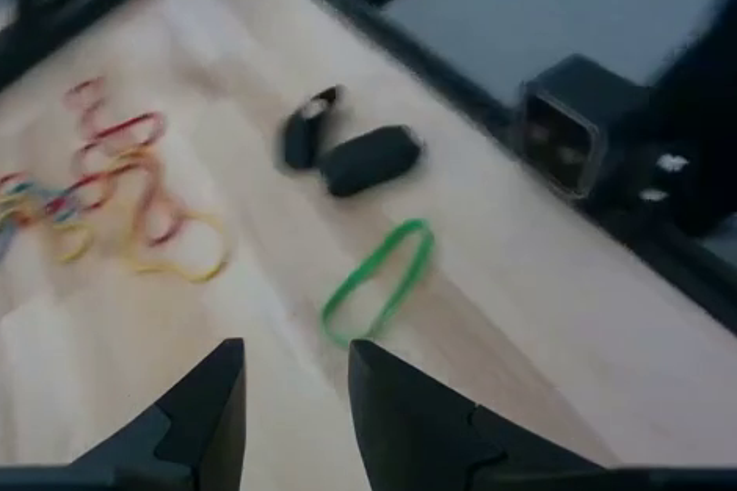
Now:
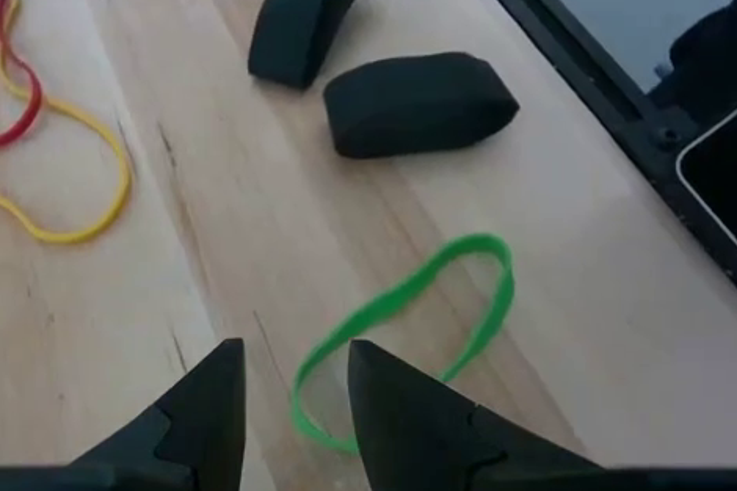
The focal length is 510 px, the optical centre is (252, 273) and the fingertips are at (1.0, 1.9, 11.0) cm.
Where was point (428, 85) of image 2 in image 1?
[369, 149]
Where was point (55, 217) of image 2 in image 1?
[195, 268]
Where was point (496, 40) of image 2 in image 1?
[419, 107]
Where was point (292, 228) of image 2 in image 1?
[313, 242]
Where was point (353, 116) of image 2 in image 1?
[335, 176]
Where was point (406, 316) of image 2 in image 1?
[379, 272]
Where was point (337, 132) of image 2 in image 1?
[330, 186]
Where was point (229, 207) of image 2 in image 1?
[280, 240]
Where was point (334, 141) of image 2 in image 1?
[330, 191]
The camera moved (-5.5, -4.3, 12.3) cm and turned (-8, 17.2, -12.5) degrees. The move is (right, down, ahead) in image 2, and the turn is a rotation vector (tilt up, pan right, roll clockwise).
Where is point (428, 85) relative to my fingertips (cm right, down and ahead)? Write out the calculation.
Match in image 1: (369, 149)
Lens distortion: small
With the camera's turn undone = (369, 149) rotated by (8, -17.2, 12.5) degrees = (248, 88)
Parallax in x = 248 - 428 = -180 px
Pixels from centre = 248 - 252 = -4 px
Depth = (focal length * move right - pixels from centre * move ahead) / parallax = (510 * (-5.5) - (-4) * 12.3) / (-180) = (-2805 - (-49.2)) / (-180) = -2755.8 / (-180) = 15.3 cm
Right of the camera = (x - centre x) * depth / focal length = (428 - 252) * 15.3 / 510 = 5.3 cm
Down from the camera = (y - centre y) * depth / focal length = (85 - 273) * 15.3 / 510 = -5.6 cm
Offset = (right, down, depth) - fingertips = (5.3, -5.6, 15.3) - (1.0, 1.9, 11.0) = (4.3, -7.5, 4.3) cm
Between the fingers? no
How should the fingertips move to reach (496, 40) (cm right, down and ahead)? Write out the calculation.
Match in image 1: (419, 107)
Lens distortion: small
With the camera's turn undone = (419, 107) rotated by (8, -17.2, 12.5) degrees = (304, 61)
Parallax in x = 304 - 496 = -192 px
Pixels from centre = 304 - 252 = 52 px
Depth = (focal length * move right - pixels from centre * move ahead) / parallax = (510 * (-5.5) - 52 * 12.3) / (-192) = (-2805 - 639.6) / (-192) = -3444.6 / (-192) = 17.9 cm
Right of the camera ~ 8.7 cm
Down from the camera ~ -8.3 cm
Offset = (right, down, depth) - fingertips = (8.7, -8.3, 17.9) - (1.0, 1.9, 11.0) = (7.7, -10.2, 6.9) cm
Between the fingers? no
